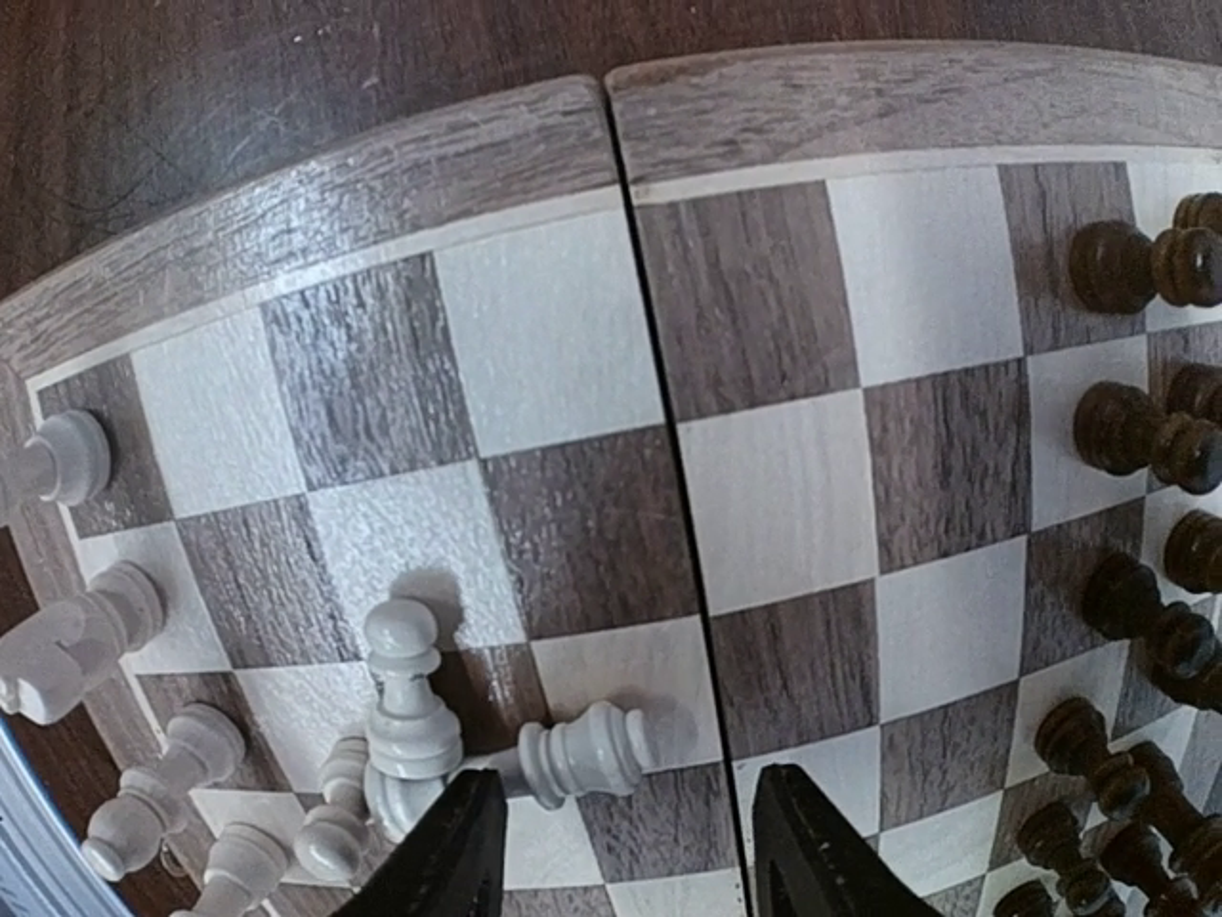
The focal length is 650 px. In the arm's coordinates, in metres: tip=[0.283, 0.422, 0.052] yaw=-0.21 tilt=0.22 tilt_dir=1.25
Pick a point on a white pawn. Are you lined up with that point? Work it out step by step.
White pawn: pixel (205, 746)
Spot straight below the gripper: (630, 800)
Gap right in the picture ≈ -0.081 m
Gap up in the picture ≈ -0.001 m
Picture right, in the arm's axes = (cos(yaw), sin(yaw)) = (cos(-0.21), sin(-0.21)) = (0.978, -0.208)
Picture up, in the arm's axes = (-sin(yaw), cos(yaw)) = (0.208, 0.978)
Move = gap right · picture right + gap up · picture up = -0.081 · (0.978, -0.208) + (-0.001) · (0.208, 0.978) = (-0.079, 0.016) m
Goal = tip + move = (0.283, 0.422) + (-0.079, 0.016) = (0.204, 0.438) m
Distance to move = √((-0.079)² + 0.016²) = 0.081 m
Lined up (within 0.02 m)? 0.081 ≥ 0.02, so no
